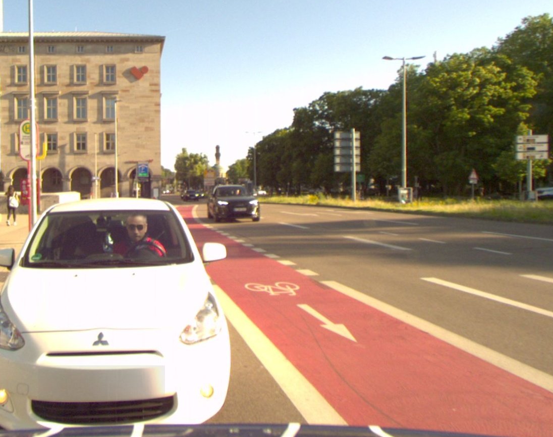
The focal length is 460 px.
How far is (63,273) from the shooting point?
4250 millimetres

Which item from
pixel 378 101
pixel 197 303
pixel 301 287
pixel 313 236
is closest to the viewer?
pixel 197 303

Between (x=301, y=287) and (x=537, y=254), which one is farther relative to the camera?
(x=537, y=254)

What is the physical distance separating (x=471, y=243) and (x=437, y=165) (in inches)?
2087

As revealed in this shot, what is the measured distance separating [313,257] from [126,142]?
46.6 metres

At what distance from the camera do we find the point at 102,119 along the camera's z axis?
51.5 metres

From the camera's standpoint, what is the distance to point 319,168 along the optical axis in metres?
78.9

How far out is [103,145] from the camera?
5177cm

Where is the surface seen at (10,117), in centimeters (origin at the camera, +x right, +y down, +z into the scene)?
(-3152, -1202, 4803)

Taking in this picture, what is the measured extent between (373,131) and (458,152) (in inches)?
831

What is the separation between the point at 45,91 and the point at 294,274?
167 ft

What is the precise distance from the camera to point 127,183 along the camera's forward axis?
53.0 m

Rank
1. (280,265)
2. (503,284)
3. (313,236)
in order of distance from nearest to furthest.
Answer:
1. (503,284)
2. (280,265)
3. (313,236)

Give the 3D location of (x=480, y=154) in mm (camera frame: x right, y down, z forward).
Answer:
(23018, -7982, 65539)

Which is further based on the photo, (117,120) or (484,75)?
(484,75)

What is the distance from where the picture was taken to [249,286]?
796 cm

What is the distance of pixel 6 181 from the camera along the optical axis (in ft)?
159

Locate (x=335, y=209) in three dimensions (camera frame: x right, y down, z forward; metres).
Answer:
(3.10, -0.61, 30.75)

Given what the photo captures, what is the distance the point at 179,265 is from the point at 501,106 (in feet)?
214

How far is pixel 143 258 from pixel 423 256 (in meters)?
8.49

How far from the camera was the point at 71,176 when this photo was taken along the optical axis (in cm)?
5091

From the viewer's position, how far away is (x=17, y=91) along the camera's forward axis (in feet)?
157

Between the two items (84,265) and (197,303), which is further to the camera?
(84,265)
